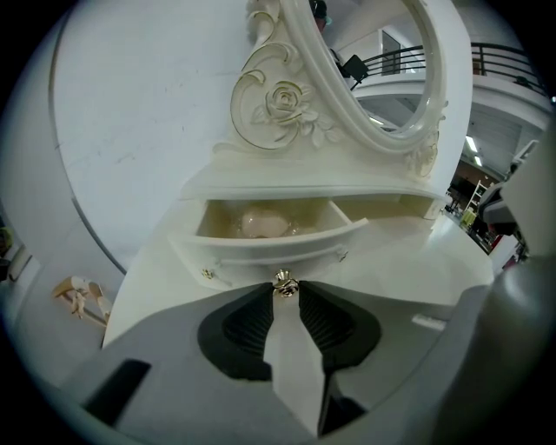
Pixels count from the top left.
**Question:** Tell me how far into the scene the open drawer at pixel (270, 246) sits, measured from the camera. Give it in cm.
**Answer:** Around 10.1 centimetres

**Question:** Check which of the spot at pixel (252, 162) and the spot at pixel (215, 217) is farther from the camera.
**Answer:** The spot at pixel (252, 162)

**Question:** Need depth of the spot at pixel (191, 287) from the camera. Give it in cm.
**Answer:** Around 12.6 centimetres

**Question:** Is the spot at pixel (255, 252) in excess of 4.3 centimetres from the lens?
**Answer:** Yes

